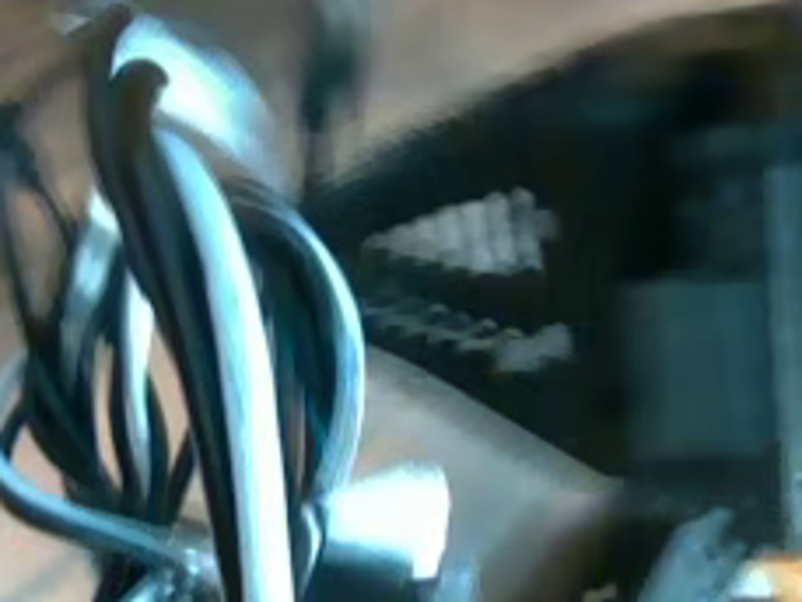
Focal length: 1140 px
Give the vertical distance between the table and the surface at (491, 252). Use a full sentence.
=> Measured up from the table, the surface at (491, 252) is at 108 mm.
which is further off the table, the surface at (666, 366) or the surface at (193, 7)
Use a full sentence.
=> Of the surface at (666, 366) and the surface at (193, 7), the surface at (666, 366) is higher.
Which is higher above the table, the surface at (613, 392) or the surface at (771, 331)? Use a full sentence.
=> Of the surface at (613, 392) and the surface at (771, 331), the surface at (771, 331) is higher.
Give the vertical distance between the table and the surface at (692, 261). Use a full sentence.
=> Relative to the table, the height of the surface at (692, 261) is 145 mm.
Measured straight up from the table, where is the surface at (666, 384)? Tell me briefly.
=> The surface at (666, 384) is 138 mm above the table.
